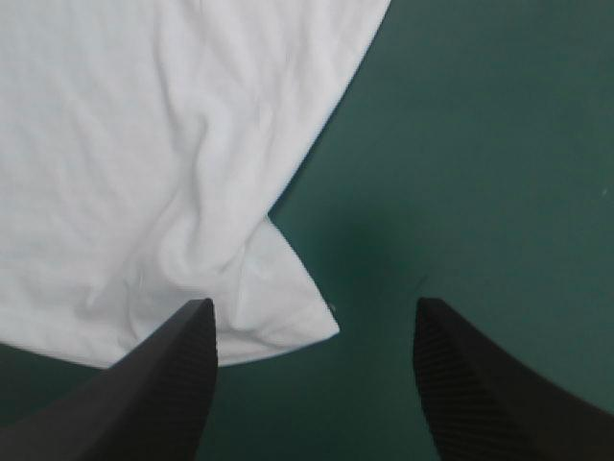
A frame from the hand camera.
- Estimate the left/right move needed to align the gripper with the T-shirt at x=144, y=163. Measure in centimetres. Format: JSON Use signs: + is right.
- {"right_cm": -10.3}
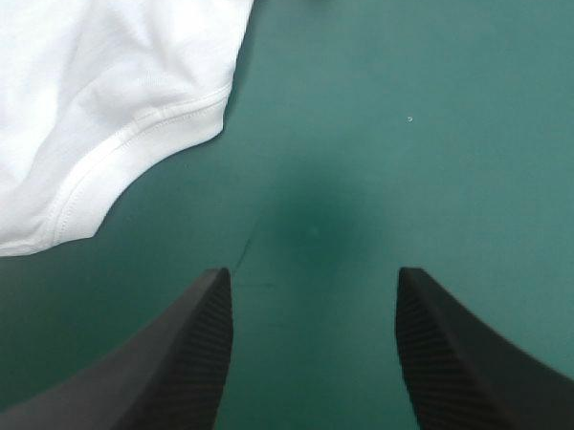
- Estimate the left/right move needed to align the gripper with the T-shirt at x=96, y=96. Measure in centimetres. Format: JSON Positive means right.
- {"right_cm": -11.1}
